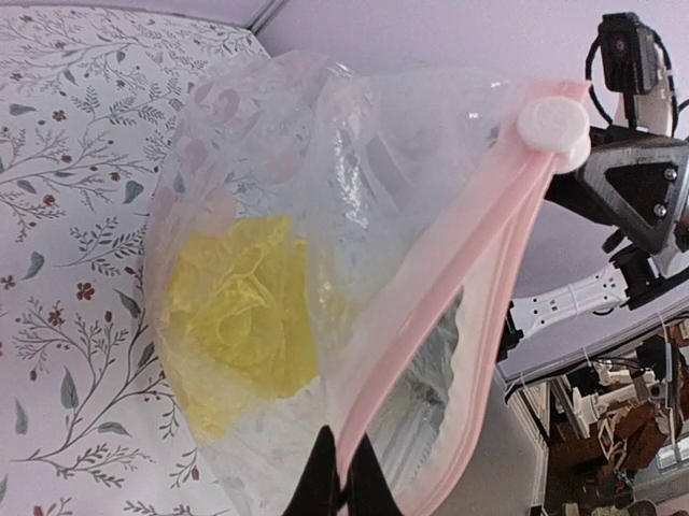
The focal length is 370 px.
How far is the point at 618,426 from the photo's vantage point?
2.957 m

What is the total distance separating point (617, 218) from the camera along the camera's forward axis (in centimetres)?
14.8

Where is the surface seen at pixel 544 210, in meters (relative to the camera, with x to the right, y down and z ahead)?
(0.389, -0.082, 0.628)

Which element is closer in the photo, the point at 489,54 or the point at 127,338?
the point at 127,338

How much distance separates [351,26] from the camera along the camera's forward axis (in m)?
0.655

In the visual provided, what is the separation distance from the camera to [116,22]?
407 millimetres

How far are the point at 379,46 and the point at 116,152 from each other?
536mm

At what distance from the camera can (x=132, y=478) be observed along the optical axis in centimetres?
20.8

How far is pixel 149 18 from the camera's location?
46.6 cm

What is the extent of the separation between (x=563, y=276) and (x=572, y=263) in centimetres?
3.3

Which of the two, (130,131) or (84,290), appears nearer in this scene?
(84,290)

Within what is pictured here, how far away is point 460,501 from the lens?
0.448 m

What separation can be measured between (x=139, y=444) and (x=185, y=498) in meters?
0.057

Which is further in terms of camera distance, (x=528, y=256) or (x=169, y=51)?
(x=528, y=256)

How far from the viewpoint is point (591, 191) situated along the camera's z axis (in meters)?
0.143

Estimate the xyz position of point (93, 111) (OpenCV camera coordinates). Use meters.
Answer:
(-0.278, -0.160, 0.327)

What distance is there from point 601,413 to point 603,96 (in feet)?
3.751
